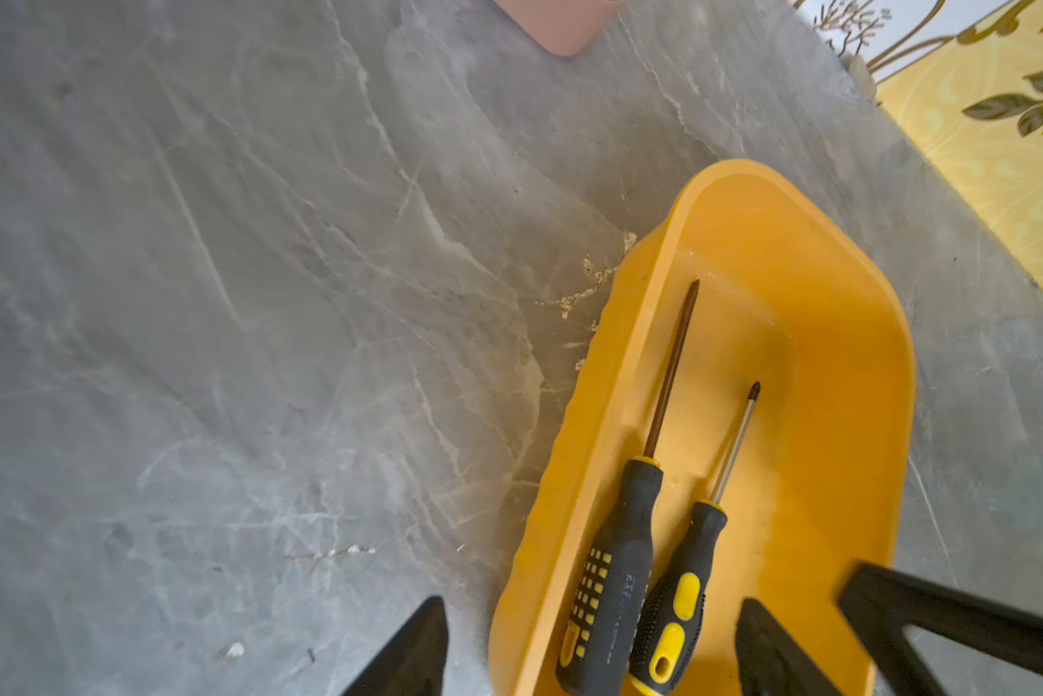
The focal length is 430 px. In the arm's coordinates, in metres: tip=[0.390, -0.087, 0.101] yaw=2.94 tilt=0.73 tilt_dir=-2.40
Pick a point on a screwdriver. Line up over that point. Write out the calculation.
Screwdriver: at (609, 594)
Going straight down, the gripper lands at: (476, 528)
Error right in the picture ≈ 0.050 m
Error up in the picture ≈ -0.025 m
Picture right, in the arm's axes = (cos(yaw), sin(yaw)) = (cos(2.94), sin(2.94)) = (-0.980, 0.200)
Picture up, in the arm's axes = (-sin(yaw), cos(yaw)) = (-0.200, -0.980)
Move = error right · picture right + error up · picture up = 0.050 · (-0.980, 0.200) + (-0.025) · (-0.200, -0.980) = (-0.044, 0.035) m
Goal = tip + move = (0.390, -0.087) + (-0.044, 0.035) = (0.346, -0.052) m
Distance to move = √((-0.044)² + 0.035²) = 0.056 m
Lined up to begin with (within 0.02 m)? 0.056 ≥ 0.02, so no
